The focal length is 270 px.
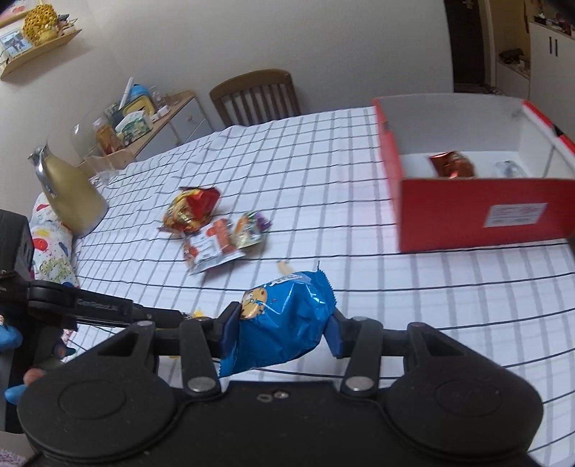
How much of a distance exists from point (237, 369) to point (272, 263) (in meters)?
0.220

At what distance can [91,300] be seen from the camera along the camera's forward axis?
14.9 cm

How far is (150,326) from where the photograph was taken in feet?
0.275

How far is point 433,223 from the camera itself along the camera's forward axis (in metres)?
0.244

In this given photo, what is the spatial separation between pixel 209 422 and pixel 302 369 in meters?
0.218

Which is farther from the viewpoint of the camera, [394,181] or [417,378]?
[394,181]

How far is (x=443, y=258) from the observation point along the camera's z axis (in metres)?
0.267

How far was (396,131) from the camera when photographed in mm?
369

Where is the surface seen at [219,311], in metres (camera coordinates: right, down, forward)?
(-0.078, 0.082, 0.318)

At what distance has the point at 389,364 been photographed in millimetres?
218

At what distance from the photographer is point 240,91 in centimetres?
114.2

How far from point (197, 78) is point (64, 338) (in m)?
1.266

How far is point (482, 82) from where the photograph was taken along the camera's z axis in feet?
6.286

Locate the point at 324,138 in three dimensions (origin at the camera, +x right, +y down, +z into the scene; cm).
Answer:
(8.5, -21.3, 50.4)

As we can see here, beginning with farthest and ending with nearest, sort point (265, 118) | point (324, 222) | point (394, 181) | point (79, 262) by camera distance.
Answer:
1. point (265, 118)
2. point (79, 262)
3. point (324, 222)
4. point (394, 181)

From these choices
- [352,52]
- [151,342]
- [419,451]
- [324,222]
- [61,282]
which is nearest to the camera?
[419,451]

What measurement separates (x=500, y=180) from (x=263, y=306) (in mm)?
231

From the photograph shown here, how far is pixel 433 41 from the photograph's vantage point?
0.795 meters

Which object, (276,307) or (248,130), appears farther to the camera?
(248,130)

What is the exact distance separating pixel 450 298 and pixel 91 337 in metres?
0.523

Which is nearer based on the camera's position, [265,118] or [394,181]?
[394,181]

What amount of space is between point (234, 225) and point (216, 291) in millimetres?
118

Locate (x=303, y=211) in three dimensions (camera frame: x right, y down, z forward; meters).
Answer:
(0.031, -0.049, 0.386)
